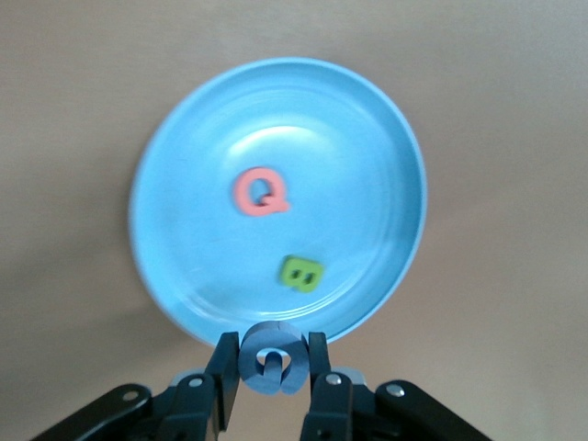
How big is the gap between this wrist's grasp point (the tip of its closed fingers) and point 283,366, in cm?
2.8

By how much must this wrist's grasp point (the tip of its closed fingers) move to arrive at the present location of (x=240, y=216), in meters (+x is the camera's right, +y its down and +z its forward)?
(-0.026, -0.063, 0.074)

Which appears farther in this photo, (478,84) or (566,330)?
(566,330)

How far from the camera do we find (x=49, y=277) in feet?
0.707

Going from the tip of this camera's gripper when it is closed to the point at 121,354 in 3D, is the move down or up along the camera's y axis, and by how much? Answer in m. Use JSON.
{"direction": "down", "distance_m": 0.031}

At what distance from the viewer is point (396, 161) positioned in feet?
0.833

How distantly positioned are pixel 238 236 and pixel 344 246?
8.1 cm

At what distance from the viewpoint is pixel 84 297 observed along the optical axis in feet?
0.738

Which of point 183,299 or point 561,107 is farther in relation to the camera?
point 561,107

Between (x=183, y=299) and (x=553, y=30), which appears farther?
(x=553, y=30)

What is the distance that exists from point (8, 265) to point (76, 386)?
3.67 inches

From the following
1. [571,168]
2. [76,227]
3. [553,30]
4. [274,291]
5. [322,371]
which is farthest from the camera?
[571,168]

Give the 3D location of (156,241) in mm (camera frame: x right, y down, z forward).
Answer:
(-83, 11, 212)

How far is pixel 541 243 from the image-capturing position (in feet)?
1.118

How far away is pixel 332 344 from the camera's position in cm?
29.5

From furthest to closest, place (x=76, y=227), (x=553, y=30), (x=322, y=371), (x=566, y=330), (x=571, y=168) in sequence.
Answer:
1. (x=566, y=330)
2. (x=571, y=168)
3. (x=553, y=30)
4. (x=76, y=227)
5. (x=322, y=371)

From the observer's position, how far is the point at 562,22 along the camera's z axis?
28.1 centimetres

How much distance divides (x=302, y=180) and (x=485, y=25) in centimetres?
18.1

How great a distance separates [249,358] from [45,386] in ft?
0.575

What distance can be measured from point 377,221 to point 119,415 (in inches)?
8.27

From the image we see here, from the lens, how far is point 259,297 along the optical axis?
0.255 m

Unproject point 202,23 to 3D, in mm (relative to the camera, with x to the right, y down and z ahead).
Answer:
(-55, -116, 205)

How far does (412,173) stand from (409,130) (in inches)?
1.23

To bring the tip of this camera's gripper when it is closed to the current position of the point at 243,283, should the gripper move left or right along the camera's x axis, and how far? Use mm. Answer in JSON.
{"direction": "left", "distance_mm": 26}

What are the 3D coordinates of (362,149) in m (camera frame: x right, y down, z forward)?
(0.047, -0.051, 0.251)

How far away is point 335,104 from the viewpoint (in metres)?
0.234

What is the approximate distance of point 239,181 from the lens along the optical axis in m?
0.228
